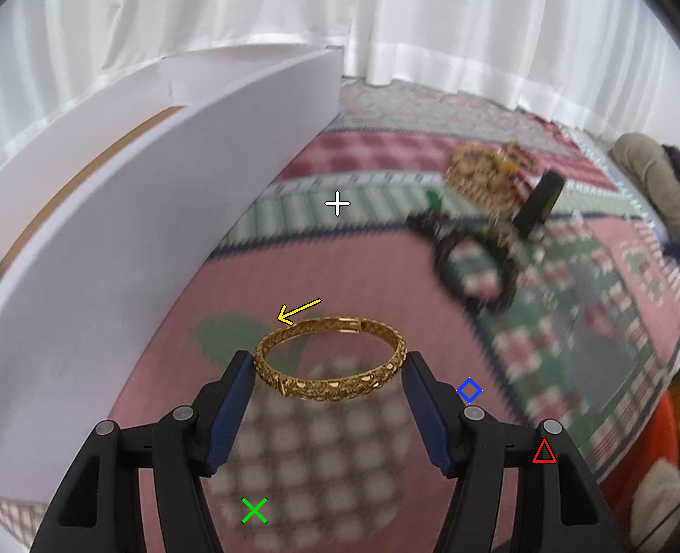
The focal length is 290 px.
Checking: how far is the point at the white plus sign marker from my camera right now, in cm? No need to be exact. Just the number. 22
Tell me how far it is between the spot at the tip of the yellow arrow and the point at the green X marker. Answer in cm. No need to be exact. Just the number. 11
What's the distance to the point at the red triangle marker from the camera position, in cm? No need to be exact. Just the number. 5
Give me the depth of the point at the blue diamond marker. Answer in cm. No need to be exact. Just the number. 14
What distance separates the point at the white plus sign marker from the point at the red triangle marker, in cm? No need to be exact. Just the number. 21
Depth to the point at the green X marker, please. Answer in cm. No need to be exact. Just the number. 9
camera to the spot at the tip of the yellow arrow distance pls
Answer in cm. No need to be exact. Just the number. 16
